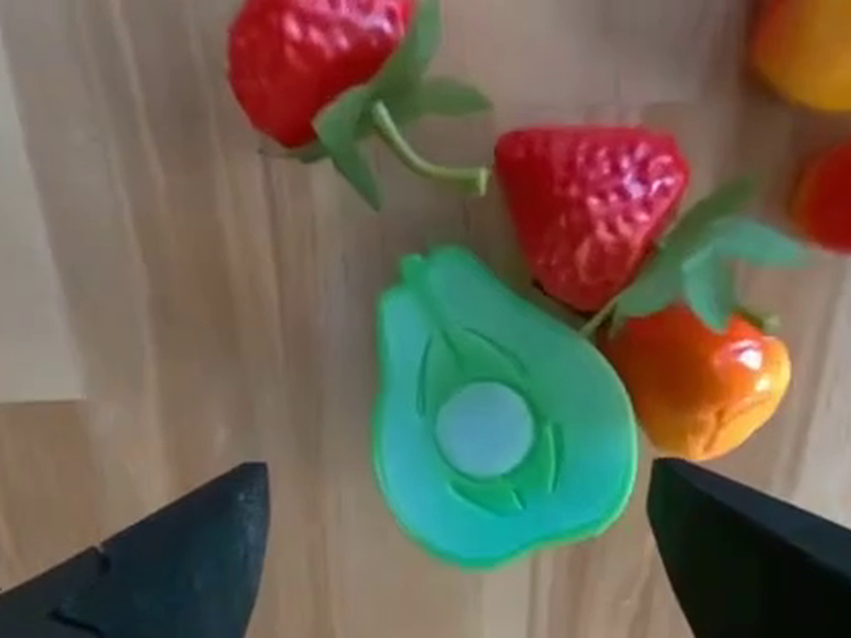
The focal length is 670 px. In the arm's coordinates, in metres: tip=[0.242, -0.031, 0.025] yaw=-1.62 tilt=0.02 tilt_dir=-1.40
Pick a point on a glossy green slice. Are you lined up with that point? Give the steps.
Glossy green slice: pixel (503, 419)
Spot straight below the gripper: (466, 453)
Error right in the picture ≈ 0.007 m
Error up in the picture ≈ 0.006 m
Picture right, in the arm's axes = (cos(yaw), sin(yaw)) = (cos(-1.62), sin(-1.62)) = (-0.049, -0.999)
Picture up, in the arm's axes = (-sin(yaw), cos(yaw)) = (0.999, -0.049)
Move = error right × picture right + error up × picture up = 0.007 × (-0.049, -0.999) + 0.006 × (0.999, -0.049) = (0.006, -0.007) m
New position = tip + move = (0.242, -0.031) + (0.006, -0.007) = (0.248, -0.038) m
Length of the move = √(0.006² + (-0.007)²) = 0.009 m
Lined up (within 0.02 m)? 0.009 < 0.02, so yes
